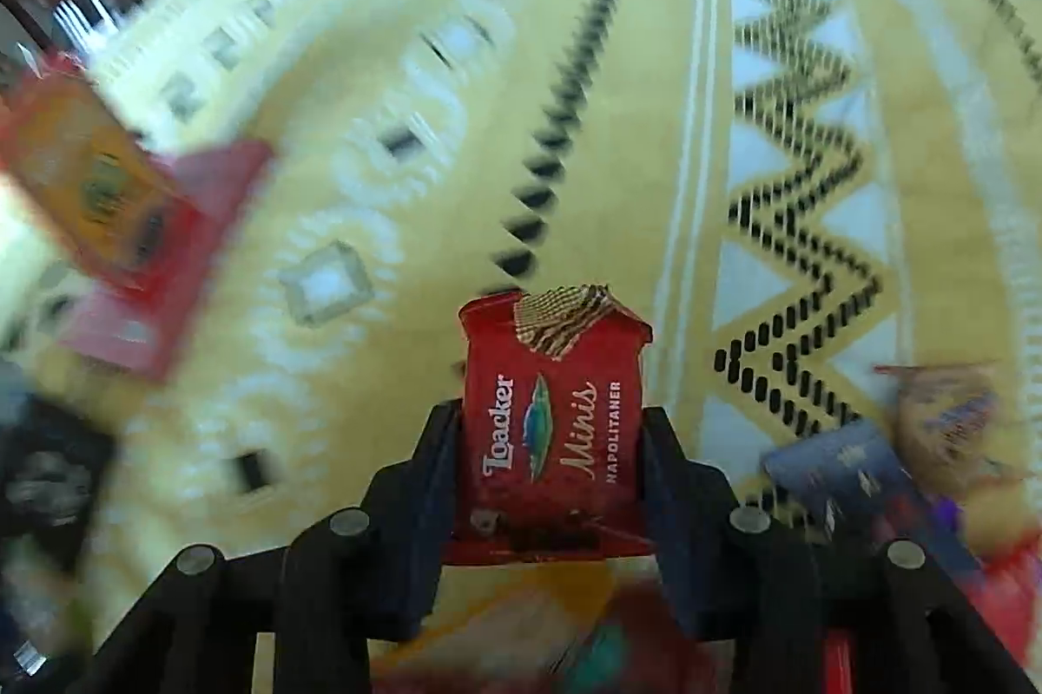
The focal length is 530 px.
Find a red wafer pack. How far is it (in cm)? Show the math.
Location: (556, 413)
Edges: (461, 421), (638, 427)
Apparent size = √((638 − 461)² + (427 − 421)²) = 177 px
Actual size ≈ 3.8 cm
Depth = focal length × actual size ÷ apparent size = 530 × 3.8 ÷ 177 = 11.4 cm
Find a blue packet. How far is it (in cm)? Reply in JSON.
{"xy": [855, 474], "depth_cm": 15.4}
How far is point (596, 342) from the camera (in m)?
0.121
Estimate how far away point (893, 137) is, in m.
0.232
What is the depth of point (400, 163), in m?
0.287
